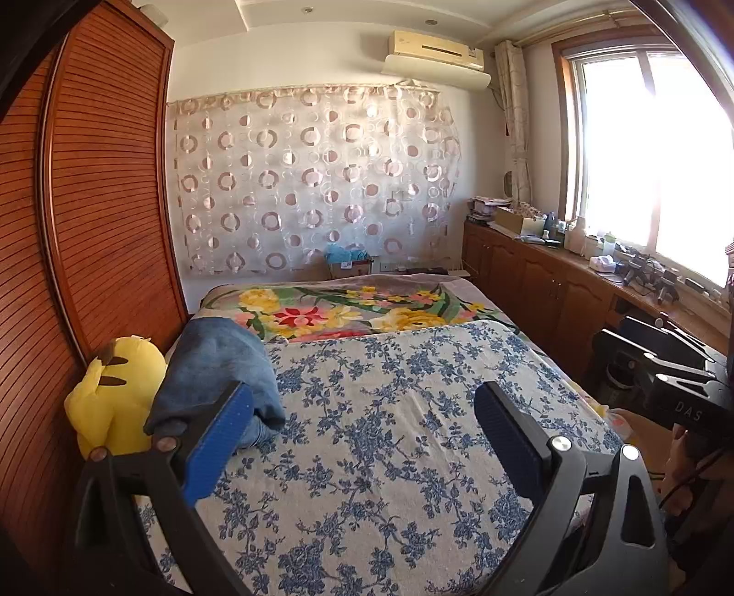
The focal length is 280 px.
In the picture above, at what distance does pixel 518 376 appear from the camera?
440 millimetres

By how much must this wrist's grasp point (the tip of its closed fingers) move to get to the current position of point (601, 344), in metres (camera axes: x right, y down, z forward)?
(0.167, -0.006, 0.014)

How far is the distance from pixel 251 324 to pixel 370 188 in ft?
4.70

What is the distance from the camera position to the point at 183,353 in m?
0.41

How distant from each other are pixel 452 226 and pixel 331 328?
1.62 metres

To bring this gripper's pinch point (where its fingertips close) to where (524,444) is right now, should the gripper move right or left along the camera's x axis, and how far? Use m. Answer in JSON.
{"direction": "right", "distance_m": 0.051}

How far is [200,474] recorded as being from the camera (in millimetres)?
64

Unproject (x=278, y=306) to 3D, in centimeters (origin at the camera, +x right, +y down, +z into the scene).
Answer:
(-40.4, 0.9, 128.9)

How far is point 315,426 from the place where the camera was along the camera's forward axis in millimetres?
363

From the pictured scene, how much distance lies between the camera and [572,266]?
1.21 metres

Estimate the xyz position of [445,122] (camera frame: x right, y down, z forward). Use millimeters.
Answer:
(653, -1463, 1855)

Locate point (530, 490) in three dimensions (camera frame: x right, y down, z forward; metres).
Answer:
(0.051, 0.057, 0.061)

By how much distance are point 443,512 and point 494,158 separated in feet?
8.59

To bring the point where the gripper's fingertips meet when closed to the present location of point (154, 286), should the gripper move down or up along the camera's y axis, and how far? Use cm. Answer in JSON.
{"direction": "up", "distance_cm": 10.7}

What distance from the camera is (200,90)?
1.40 meters

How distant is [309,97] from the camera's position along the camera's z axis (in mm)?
1629

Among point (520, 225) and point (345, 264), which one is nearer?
point (520, 225)

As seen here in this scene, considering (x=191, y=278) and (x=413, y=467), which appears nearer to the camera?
(x=413, y=467)

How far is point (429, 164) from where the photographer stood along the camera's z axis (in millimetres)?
1985

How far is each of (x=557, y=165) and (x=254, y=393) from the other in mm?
2257

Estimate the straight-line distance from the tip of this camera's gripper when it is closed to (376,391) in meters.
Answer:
0.32

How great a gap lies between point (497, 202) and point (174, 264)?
2213mm

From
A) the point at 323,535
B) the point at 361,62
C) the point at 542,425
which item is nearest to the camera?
the point at 323,535

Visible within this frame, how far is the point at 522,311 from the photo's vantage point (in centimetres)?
166.3

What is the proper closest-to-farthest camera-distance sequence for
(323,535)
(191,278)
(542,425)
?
(323,535) → (542,425) → (191,278)

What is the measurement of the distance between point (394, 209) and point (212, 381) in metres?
2.00

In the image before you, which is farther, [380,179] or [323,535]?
[380,179]
